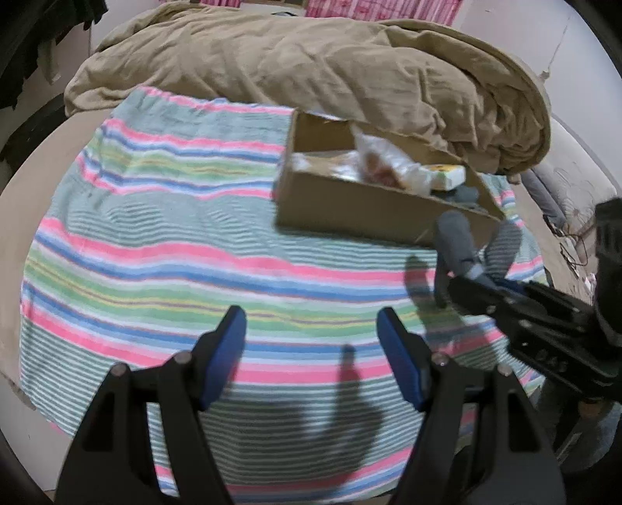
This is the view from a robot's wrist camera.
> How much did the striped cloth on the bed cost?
The photo can't show what the striped cloth cost.
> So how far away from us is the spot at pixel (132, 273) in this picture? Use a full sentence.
The camera is separated from the spot at pixel (132, 273) by 15.6 cm.
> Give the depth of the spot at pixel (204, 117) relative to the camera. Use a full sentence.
In this image, the depth of the spot at pixel (204, 117) is roughly 27.3 cm.
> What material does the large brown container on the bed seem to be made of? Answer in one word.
Cardboard
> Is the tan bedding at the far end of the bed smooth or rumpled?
Rumpled and bunched up
